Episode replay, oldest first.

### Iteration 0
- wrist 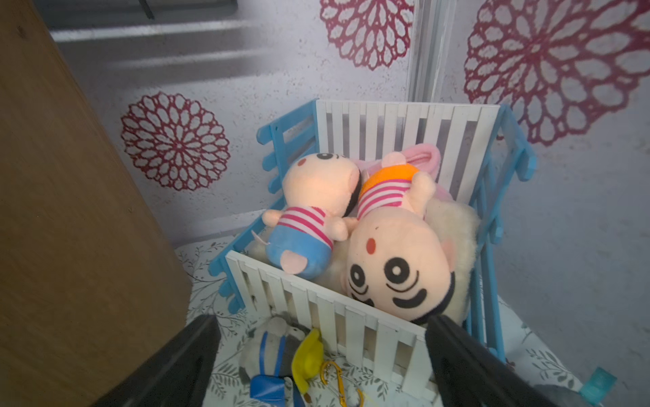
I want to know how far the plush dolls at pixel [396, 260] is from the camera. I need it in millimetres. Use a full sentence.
The plush dolls at pixel [396, 260] lie at roughly 206 mm from the camera.

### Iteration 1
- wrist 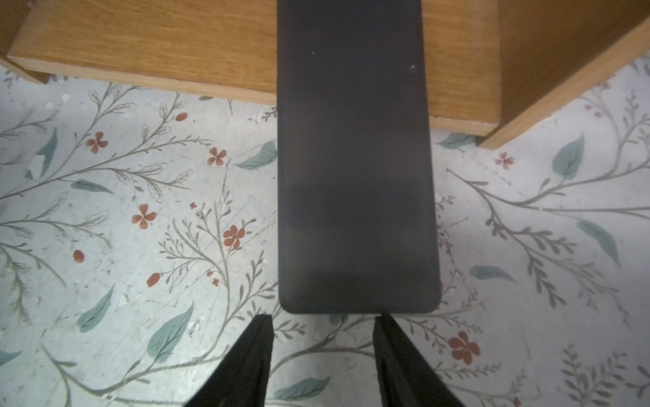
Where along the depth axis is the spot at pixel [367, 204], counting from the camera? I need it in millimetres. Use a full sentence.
The camera sees the spot at pixel [367, 204] at a depth of 104 mm.
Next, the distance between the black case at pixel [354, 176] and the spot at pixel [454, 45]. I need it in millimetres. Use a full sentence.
From the black case at pixel [354, 176] to the spot at pixel [454, 45] it is 104 mm.

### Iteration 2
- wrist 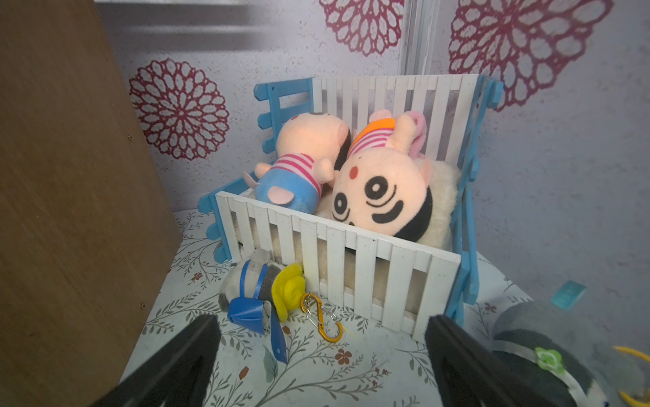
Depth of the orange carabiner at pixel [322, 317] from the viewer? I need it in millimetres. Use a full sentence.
In camera coordinates, the orange carabiner at pixel [322, 317] has a depth of 246 mm.
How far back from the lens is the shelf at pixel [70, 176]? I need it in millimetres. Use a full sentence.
The estimated depth of the shelf at pixel [70, 176] from the camera is 181 mm.
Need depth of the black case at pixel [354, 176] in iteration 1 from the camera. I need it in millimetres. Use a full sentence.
By my estimate, the black case at pixel [354, 176] in iteration 1 is 105 mm from the camera.
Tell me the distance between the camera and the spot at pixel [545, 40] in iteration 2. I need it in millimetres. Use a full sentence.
The distance from the camera to the spot at pixel [545, 40] in iteration 2 is 259 mm.
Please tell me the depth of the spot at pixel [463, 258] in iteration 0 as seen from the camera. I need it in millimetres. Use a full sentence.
Looking through the camera, the spot at pixel [463, 258] in iteration 0 is about 257 mm away.
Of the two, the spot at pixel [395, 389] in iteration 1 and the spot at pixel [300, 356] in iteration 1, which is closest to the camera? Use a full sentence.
In the depth comparison of the spot at pixel [395, 389] in iteration 1 and the spot at pixel [300, 356] in iteration 1, the closer one is the spot at pixel [395, 389] in iteration 1.
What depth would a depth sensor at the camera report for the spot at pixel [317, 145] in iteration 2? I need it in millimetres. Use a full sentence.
The distance from the camera to the spot at pixel [317, 145] in iteration 2 is 307 mm.
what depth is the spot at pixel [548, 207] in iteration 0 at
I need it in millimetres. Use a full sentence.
The picture puts the spot at pixel [548, 207] in iteration 0 at a depth of 280 mm.
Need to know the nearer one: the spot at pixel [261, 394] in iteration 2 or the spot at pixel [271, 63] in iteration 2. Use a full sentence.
The spot at pixel [261, 394] in iteration 2 and the spot at pixel [271, 63] in iteration 2 differ in depth, and the closer of them is the spot at pixel [261, 394] in iteration 2.
